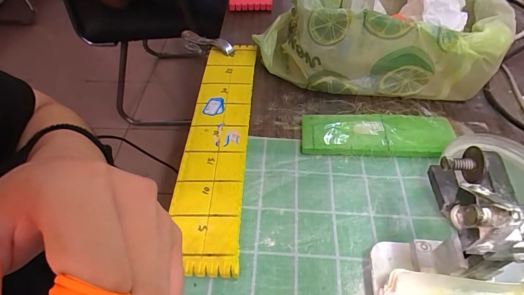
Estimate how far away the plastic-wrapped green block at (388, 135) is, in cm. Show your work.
Edges: (301, 133), (456, 136)
True span ~ 18.8 cm
Span in the image = sqrt((456 - 301)**2 + (136 - 133)**2) = 155 px
Focal length ~ 310 px
Distance from the camera = focal length * true span / span in the image = 310 * 18.8 / 155 = 37.6 cm
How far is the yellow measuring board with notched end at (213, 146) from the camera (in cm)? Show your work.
Edges: (219, 52), (200, 277)
True span ~ 27.9 cm
Span in the image = sqrt((219 - 200)**2 + (277 - 52)**2) = 226 px
Distance from the camera = focal length * true span / span in the image = 310 * 27.9 / 226 = 38.3 cm
